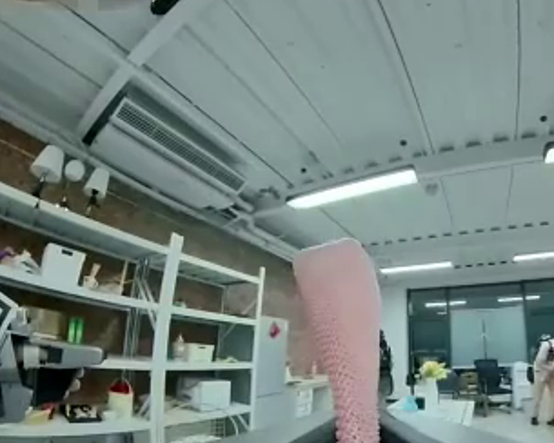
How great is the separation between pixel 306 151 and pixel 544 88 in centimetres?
197.8

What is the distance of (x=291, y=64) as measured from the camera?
1.76 meters

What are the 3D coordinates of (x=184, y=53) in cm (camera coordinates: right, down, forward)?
(-65.7, -110.8, 180.6)

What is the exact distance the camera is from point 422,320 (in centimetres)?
452.7

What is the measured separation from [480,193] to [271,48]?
2.49 meters

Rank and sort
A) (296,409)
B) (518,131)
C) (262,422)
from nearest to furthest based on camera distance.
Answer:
(518,131), (262,422), (296,409)

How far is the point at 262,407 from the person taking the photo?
2.48 meters

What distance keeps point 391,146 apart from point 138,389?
3.08m

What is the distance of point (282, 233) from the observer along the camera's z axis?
4266mm

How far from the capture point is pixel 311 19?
146.3 cm

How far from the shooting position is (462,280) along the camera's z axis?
4.25 m

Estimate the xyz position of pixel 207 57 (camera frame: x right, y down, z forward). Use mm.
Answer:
(-497, -1081, 1813)

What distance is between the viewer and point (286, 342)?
300.1 centimetres

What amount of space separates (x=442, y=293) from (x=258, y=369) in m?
3.89

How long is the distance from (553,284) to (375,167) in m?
4.30

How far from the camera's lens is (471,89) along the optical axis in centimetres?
152.7

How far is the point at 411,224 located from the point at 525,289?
9.517 ft

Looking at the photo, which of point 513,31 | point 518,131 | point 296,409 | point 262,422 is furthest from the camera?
point 296,409

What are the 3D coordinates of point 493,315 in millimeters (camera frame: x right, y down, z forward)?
(3871, 1640, 3745)

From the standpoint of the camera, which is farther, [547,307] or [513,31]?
[547,307]

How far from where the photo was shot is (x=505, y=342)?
3.40 meters

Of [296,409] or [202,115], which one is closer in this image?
[202,115]

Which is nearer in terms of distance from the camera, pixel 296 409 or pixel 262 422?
pixel 262 422
